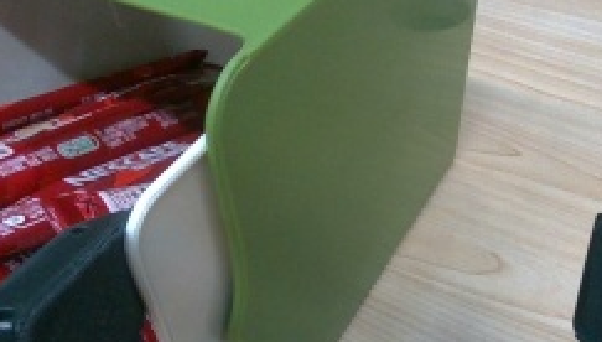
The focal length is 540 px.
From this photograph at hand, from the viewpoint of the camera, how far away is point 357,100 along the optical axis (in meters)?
0.14

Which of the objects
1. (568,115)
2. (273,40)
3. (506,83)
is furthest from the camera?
(506,83)

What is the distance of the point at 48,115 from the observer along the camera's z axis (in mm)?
176

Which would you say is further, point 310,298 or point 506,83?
point 506,83

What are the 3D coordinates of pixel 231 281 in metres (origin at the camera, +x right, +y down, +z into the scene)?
(-0.014, 0.023, 0.110)

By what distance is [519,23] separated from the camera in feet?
1.08

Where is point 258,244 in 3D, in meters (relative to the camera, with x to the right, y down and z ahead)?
(-0.009, 0.016, 0.114)

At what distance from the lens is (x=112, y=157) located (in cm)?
16.4

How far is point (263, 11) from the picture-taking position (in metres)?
0.10

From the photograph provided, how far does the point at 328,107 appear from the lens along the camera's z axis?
0.12 metres

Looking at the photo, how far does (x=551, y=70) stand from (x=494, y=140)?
0.07 metres

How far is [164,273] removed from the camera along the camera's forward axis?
8.8 centimetres

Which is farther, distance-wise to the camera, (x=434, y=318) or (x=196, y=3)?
(x=434, y=318)

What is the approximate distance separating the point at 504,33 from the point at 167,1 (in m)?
0.26

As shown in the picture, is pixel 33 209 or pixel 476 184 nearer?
pixel 33 209

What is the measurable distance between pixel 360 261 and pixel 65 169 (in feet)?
0.32

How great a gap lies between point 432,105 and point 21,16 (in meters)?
0.14

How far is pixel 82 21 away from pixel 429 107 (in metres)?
0.13

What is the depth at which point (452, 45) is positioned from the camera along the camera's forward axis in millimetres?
188

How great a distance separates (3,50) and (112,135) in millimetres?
54

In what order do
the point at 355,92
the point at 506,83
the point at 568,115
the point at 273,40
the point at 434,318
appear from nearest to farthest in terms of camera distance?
the point at 273,40
the point at 355,92
the point at 434,318
the point at 568,115
the point at 506,83

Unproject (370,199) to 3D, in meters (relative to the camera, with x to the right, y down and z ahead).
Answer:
(0.022, 0.009, 0.168)

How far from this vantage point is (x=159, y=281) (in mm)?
88
